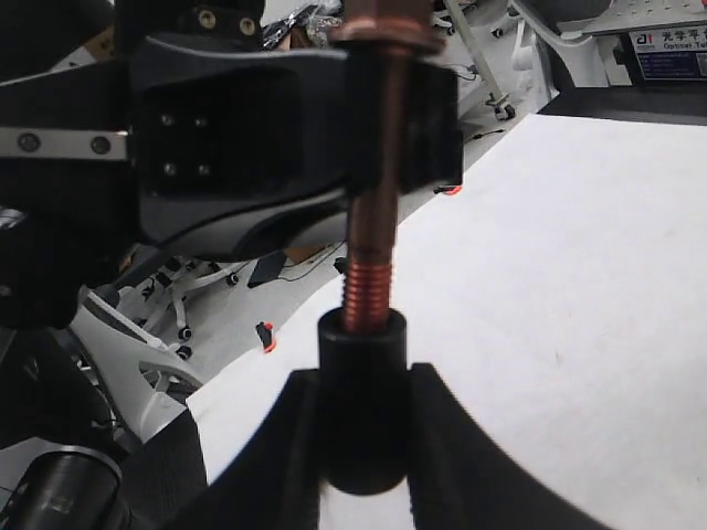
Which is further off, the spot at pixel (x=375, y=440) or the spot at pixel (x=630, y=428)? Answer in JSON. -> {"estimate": "spot at pixel (x=630, y=428)"}
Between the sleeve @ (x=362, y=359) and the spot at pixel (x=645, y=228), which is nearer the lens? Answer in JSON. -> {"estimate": "sleeve @ (x=362, y=359)"}
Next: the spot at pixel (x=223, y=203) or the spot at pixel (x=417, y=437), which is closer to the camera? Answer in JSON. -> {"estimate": "spot at pixel (x=417, y=437)"}
